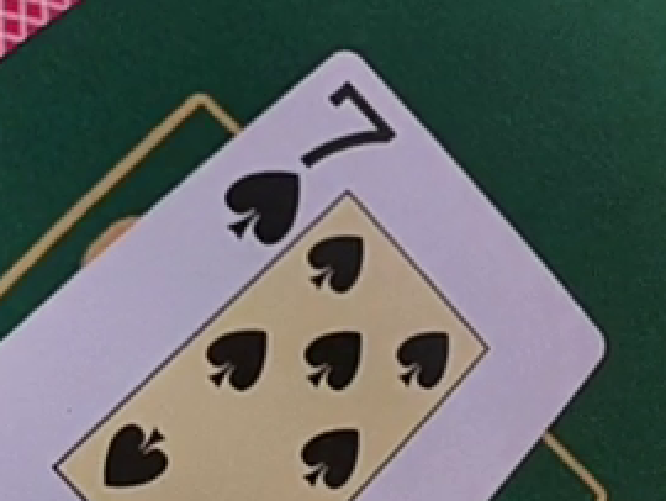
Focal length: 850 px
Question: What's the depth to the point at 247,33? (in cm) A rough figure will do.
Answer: The distance between the lens and the point at 247,33 is 12 cm.

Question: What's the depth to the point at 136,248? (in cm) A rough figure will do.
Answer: The distance between the lens and the point at 136,248 is 11 cm.

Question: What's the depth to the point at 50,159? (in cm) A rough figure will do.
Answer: The distance between the lens and the point at 50,159 is 11 cm.

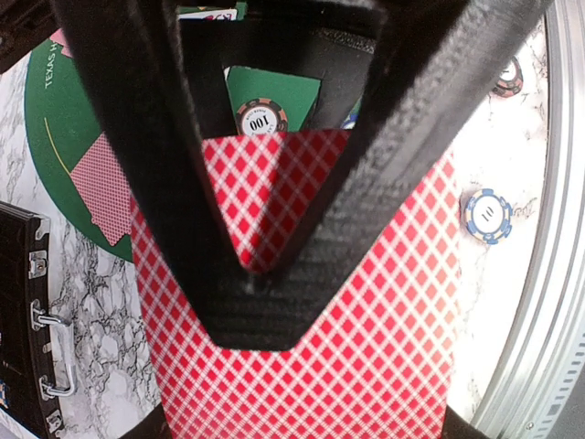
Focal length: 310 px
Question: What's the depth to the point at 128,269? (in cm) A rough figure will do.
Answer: The distance between the lens and the point at 128,269 is 24 cm.

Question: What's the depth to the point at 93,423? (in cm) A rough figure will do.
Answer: The distance between the lens and the point at 93,423 is 26 cm.

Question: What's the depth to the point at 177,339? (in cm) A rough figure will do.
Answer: The distance between the lens and the point at 177,339 is 6 cm.

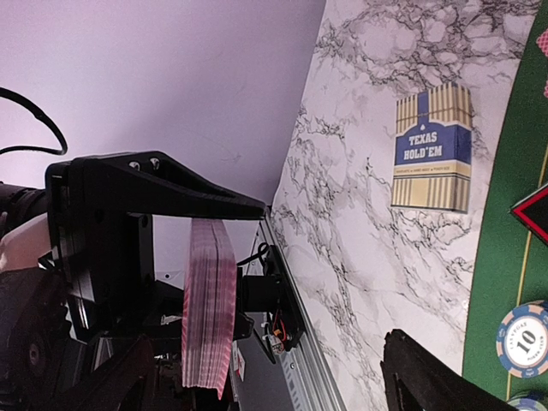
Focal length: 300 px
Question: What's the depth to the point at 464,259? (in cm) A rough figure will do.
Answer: The distance between the lens and the point at 464,259 is 17 cm.

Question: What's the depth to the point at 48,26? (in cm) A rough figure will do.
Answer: The distance between the lens and the point at 48,26 is 36 cm.

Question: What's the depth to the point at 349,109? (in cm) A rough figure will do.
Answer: The distance between the lens and the point at 349,109 is 34 cm.

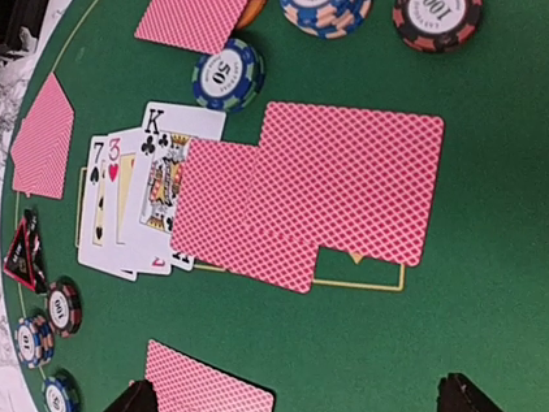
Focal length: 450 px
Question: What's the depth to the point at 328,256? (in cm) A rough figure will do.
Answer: The distance between the lens and the point at 328,256 is 20 cm.

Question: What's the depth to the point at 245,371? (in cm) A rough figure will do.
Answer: The distance between the lens and the point at 245,371 is 22 cm.

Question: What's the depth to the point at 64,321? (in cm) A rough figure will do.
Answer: The distance between the lens and the point at 64,321 is 29 cm.

